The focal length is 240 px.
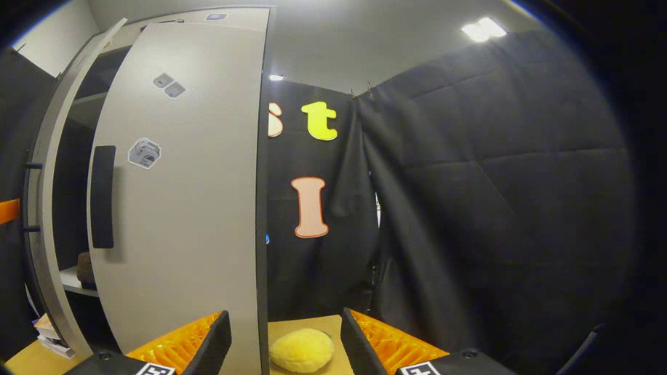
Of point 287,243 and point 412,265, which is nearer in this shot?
point 412,265

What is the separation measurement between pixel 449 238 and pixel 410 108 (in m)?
0.67

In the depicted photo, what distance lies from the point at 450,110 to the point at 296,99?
86.6cm

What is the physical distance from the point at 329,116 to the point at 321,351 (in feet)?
4.35

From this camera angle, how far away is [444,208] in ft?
2.67

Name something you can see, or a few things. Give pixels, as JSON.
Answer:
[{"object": "brownish shoe", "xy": [85, 268]}]

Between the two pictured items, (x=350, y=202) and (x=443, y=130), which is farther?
(x=350, y=202)

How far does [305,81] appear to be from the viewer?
4.500ft

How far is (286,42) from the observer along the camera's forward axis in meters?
1.28

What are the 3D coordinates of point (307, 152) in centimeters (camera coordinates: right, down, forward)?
(-13.7, -21.6, 125.4)

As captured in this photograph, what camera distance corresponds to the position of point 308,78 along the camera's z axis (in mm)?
1365

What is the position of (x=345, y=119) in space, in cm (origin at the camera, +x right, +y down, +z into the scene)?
(8.5, -47.6, 138.3)

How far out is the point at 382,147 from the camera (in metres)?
1.18

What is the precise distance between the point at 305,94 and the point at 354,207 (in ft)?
2.69

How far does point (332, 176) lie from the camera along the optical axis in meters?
1.28

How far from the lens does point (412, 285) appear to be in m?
0.88

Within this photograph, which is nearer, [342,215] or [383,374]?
[383,374]

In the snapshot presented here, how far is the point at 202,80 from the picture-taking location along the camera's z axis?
0.983 feet
